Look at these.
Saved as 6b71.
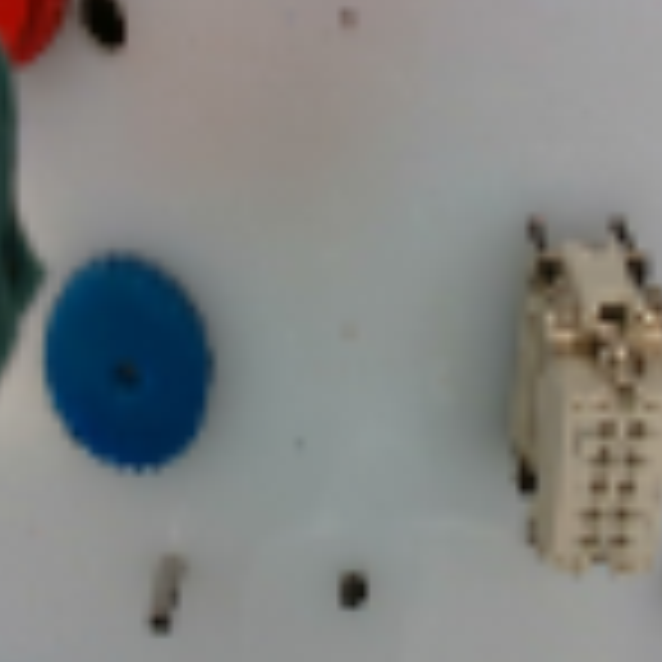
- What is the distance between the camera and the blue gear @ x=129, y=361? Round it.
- About 29 centimetres
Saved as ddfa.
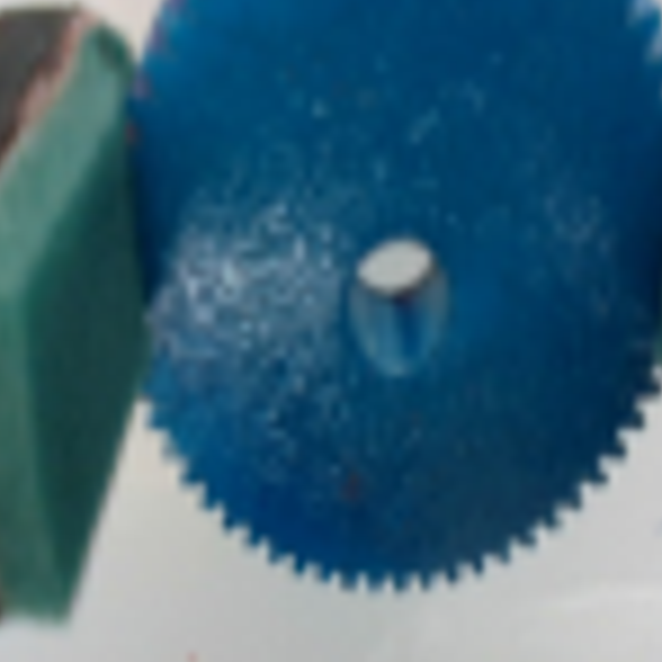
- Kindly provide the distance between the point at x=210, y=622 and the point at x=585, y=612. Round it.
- About 18 centimetres
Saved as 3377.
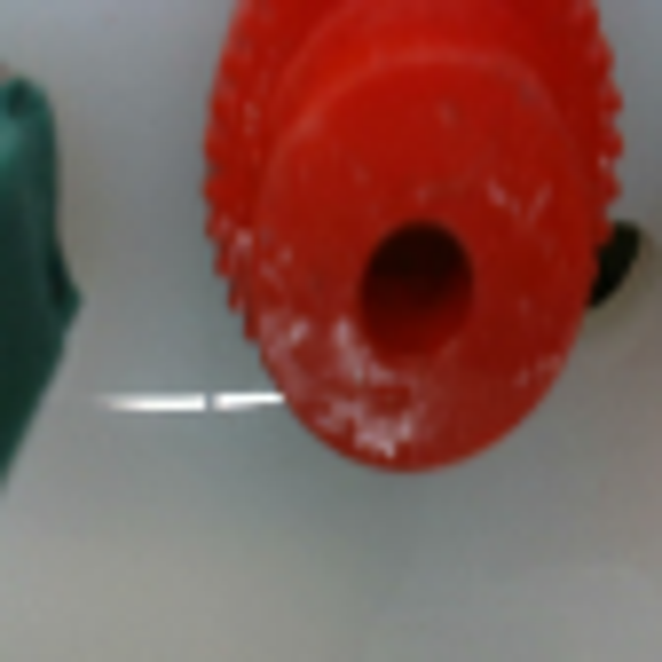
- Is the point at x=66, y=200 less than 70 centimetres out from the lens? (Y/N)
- Y
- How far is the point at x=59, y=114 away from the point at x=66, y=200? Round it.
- About 5 centimetres
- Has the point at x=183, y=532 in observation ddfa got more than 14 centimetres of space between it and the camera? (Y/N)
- Y
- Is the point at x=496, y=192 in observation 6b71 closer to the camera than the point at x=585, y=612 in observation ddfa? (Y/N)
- Y
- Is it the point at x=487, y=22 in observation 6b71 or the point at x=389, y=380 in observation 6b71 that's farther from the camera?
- The point at x=389, y=380 in observation 6b71
